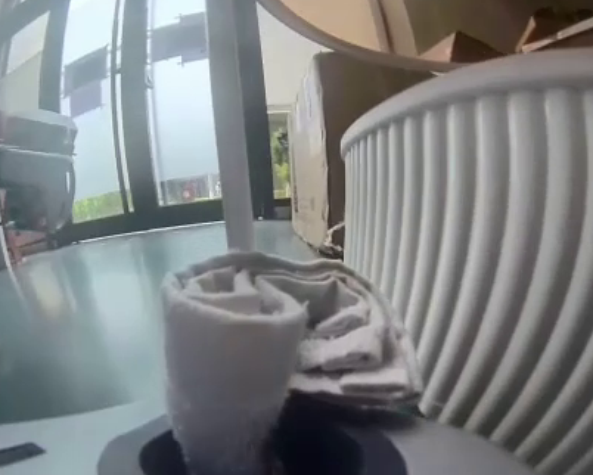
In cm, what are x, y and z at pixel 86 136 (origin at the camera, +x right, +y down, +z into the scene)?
(-149.0, -83.3, 116.8)

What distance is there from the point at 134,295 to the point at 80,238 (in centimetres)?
161.9

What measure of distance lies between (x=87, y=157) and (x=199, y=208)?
3.255ft

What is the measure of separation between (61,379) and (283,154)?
1511mm

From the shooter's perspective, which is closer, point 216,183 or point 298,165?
point 298,165

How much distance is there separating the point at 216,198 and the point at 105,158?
89.2 cm

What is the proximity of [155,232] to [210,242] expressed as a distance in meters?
0.718

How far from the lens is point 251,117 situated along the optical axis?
1335 mm

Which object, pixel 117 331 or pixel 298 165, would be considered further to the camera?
pixel 298 165

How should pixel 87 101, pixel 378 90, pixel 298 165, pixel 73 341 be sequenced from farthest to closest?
pixel 87 101, pixel 298 165, pixel 378 90, pixel 73 341

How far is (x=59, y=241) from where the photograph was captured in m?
1.208

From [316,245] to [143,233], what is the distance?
4.030 feet

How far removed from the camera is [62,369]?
143 millimetres

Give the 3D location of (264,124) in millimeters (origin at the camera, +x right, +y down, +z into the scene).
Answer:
(-180, -718, 1355)

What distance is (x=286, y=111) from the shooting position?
1.415m

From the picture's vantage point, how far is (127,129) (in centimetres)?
119.9

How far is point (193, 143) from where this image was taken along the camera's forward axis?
134.3 centimetres

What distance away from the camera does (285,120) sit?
1.424m

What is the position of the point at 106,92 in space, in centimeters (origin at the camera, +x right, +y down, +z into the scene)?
(-128.4, -112.7, 114.1)

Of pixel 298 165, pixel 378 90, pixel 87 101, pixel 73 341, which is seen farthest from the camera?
pixel 87 101

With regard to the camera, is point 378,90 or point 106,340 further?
point 378,90

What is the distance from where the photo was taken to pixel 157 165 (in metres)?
1.316

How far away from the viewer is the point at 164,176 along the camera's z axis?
52.76 inches
